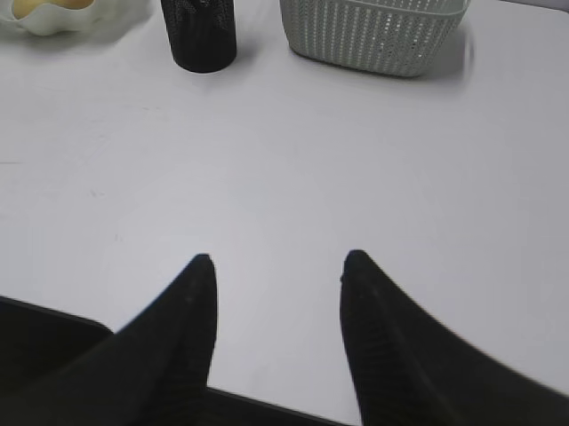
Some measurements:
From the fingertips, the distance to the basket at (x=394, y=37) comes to thirty-nine centimetres.
